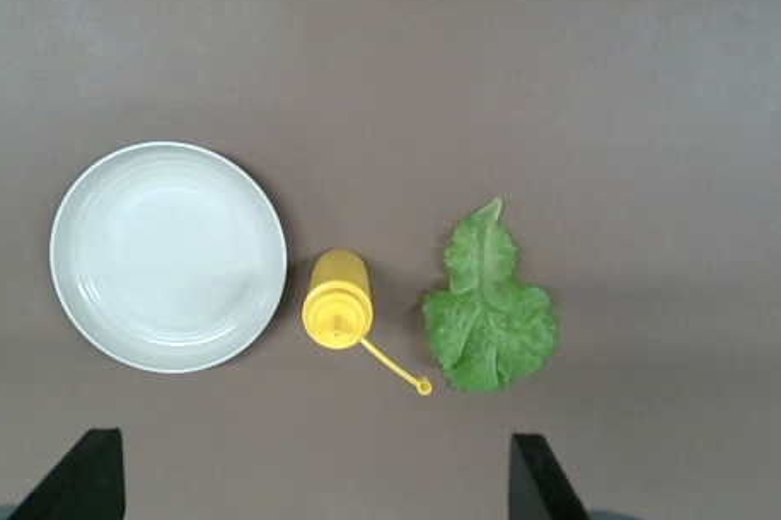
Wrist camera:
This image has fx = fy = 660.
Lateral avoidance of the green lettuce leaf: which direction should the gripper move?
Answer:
Left
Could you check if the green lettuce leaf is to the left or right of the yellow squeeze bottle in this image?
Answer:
Right
